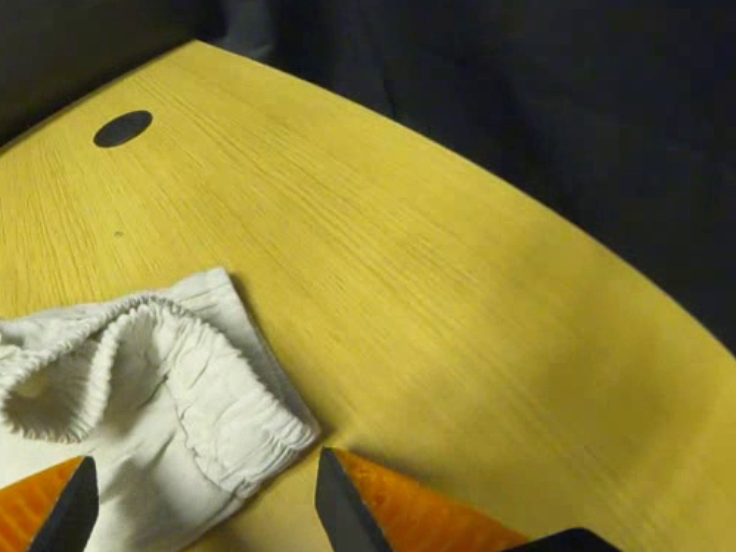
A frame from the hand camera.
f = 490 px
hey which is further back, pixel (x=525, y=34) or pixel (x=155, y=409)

pixel (x=525, y=34)

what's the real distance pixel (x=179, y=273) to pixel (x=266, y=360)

around 8.4 cm

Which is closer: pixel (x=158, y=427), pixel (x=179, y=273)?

pixel (x=158, y=427)

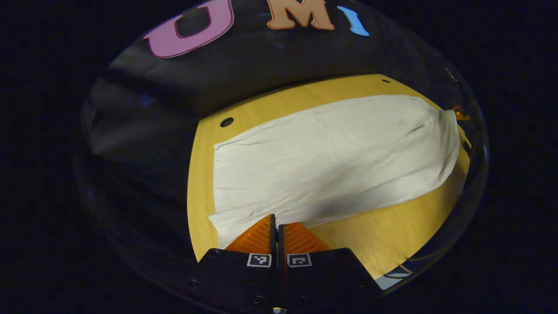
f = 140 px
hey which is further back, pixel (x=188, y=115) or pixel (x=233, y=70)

pixel (x=188, y=115)

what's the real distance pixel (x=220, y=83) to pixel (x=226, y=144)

around 24.4 cm

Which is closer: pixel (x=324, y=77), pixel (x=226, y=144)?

pixel (x=226, y=144)

